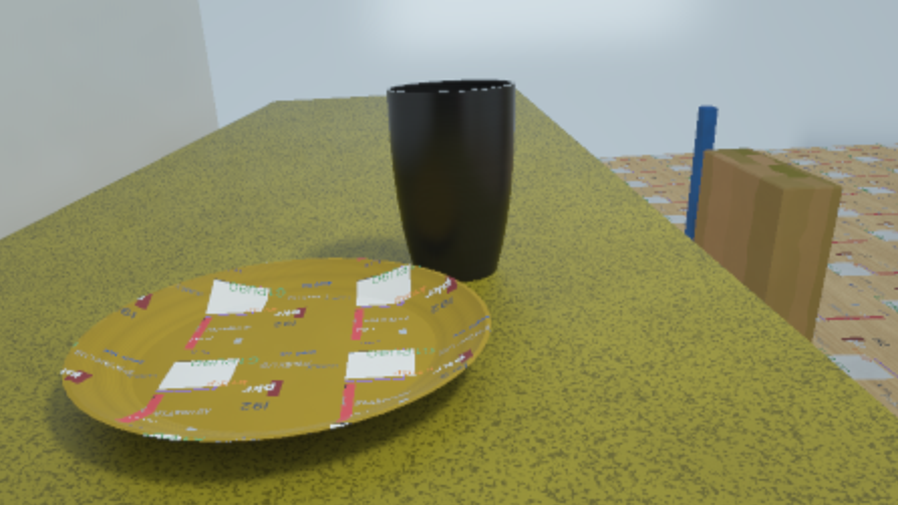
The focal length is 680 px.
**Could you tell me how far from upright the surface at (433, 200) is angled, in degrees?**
5

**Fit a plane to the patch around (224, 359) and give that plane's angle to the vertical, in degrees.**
90

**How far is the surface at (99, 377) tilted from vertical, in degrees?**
62

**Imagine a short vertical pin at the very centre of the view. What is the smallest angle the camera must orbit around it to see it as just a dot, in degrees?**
72

